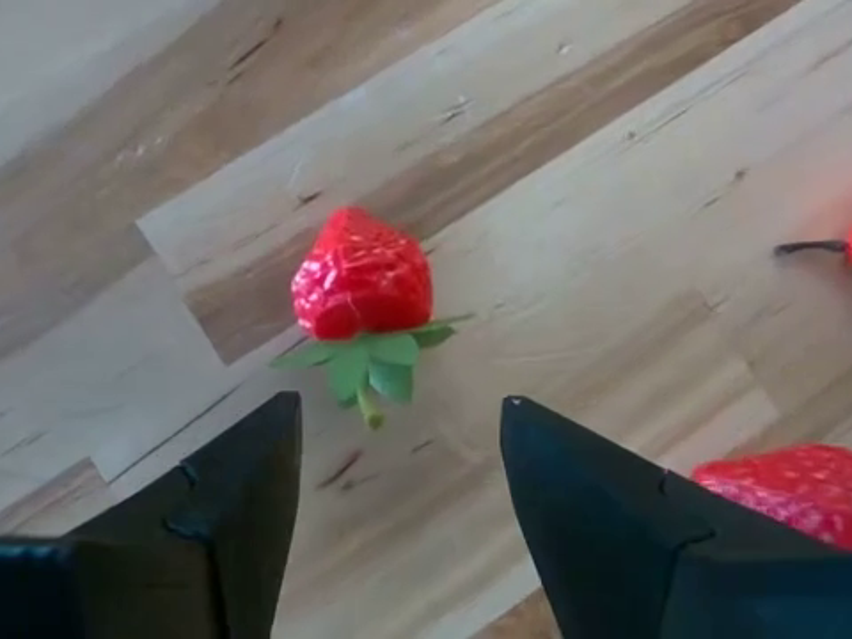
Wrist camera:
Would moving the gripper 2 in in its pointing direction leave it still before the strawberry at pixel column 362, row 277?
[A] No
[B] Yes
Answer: A
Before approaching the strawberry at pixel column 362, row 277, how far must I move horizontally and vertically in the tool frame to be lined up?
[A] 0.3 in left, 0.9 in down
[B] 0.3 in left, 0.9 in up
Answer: B
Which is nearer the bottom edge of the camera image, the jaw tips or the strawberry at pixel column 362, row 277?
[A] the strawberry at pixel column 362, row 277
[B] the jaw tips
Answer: B
